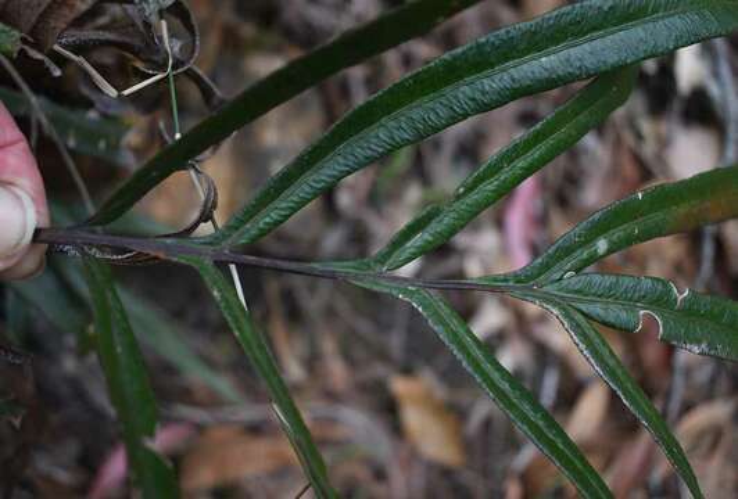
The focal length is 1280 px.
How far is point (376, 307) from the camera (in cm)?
48.1
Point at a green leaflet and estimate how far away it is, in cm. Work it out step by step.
Location: (511, 168)
Edges: (378, 268), (636, 71)
Span in the image = √((636 - 378)² + (268 - 71)²) = 325 px
True span ≈ 6.8 cm
Distance from the camera = focal length · true span / span in the image = 1280 · 6.8 / 325 = 26.8 cm
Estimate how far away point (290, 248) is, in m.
0.470
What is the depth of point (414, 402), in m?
0.464
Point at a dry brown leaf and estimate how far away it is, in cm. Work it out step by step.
Location: (232, 458)
Edges: (181, 469), (290, 447)
Span in the image = √((290 - 181)² + (469 - 447)²) = 111 px
True span ≈ 3.8 cm
Distance from the camera = focal length · true span / span in the image = 1280 · 3.8 / 111 = 43.8 cm
